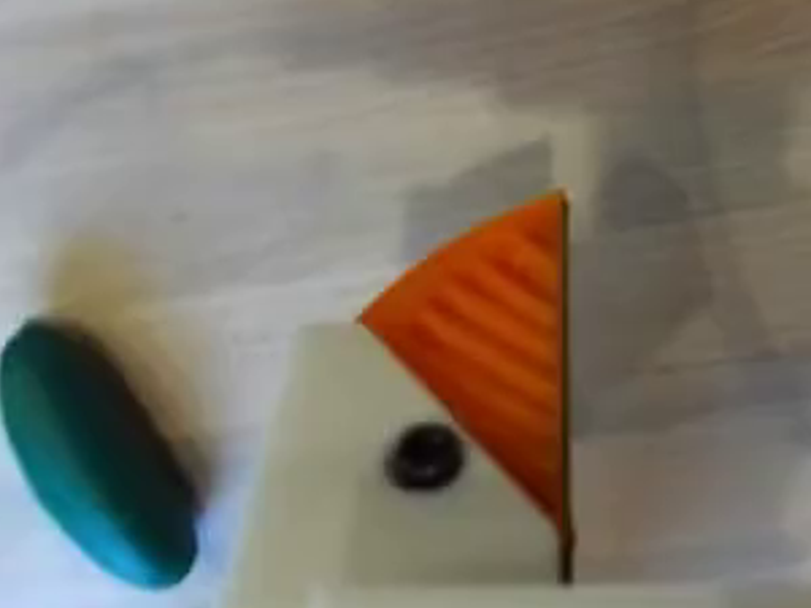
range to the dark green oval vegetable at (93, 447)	29.1 cm
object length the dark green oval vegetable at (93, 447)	8.9 cm
